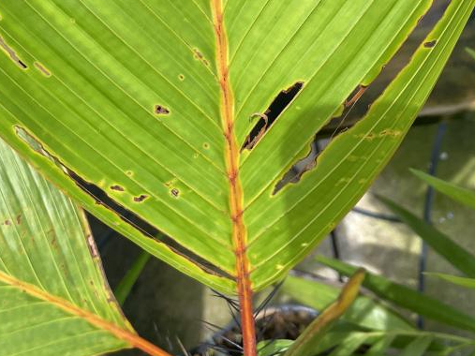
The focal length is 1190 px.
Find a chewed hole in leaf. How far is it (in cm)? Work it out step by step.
Position in the image: (272, 114)
Edge pixels: (243, 149), (299, 81)
Size in pixels = √((299 - 243)² + (149 - 81)²) = 88 px
Real size ≈ 4.4 cm
Distance = focal length · real size / size in pixels = 1190 · 4.4 / 88 = 59.5 cm
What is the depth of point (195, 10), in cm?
57.0
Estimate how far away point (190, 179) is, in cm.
60.9
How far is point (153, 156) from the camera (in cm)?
60.0
